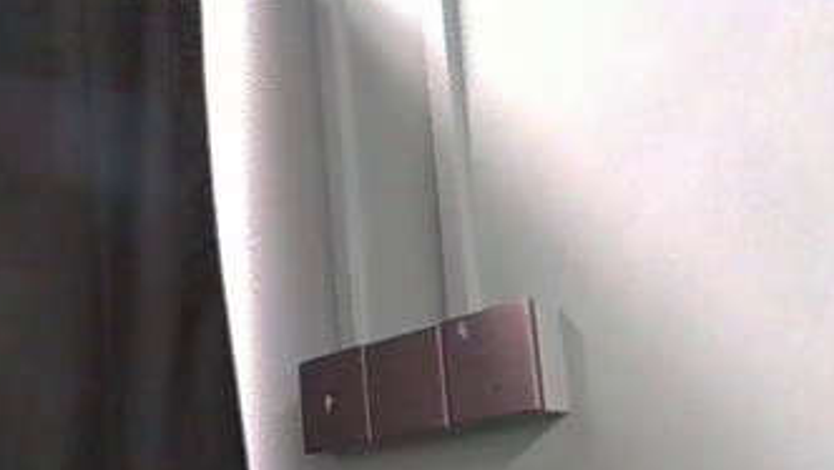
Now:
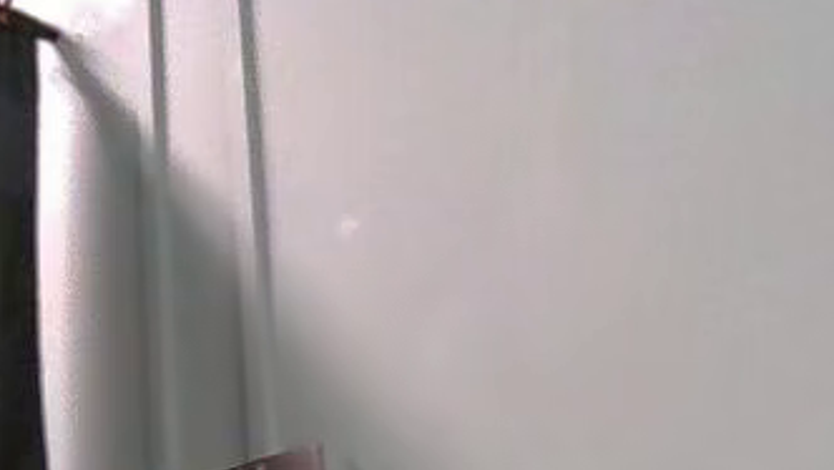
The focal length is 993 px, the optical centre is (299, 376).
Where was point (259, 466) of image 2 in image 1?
[461, 324]
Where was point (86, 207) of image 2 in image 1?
[257, 40]
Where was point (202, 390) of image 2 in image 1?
[392, 241]
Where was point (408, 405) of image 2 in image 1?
[636, 254]
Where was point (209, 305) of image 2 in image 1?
[398, 144]
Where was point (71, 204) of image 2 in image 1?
[241, 39]
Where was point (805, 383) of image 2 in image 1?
out of view
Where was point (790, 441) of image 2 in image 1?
out of view
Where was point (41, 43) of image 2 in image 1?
out of view
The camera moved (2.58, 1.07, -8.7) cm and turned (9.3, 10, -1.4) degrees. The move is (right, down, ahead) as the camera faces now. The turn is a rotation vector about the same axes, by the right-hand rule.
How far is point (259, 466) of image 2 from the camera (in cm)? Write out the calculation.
Match in image 1: (461, 324)
Lens distortion: small
Corrected for the turn = (461, 324) rotated by (-9.3, -10, 1.4) degrees = (286, 488)
Parallax in x = 286 - 259 = 27 px
Pixels from centre = 286 - 299 = -13 px
Depth = (focal length × move right - pixels from centre × move ahead) / parallax = (993 × 2.58 - (-13) × (-8.7)) / 27 = (2561.94 - 113.1) / 27 = 2448.84 / 27 = 90.7 cm
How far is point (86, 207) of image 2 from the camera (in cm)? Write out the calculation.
Match in image 1: (257, 40)
Lens distortion: small
Corrected for the turn = (257, 40) rotated by (-9.3, -10, 1.4) degrees = (91, 204)
Parallax in x = 91 - 86 = 5 px, too small to triangulate
Depth by eye ≈ 116.1 cm
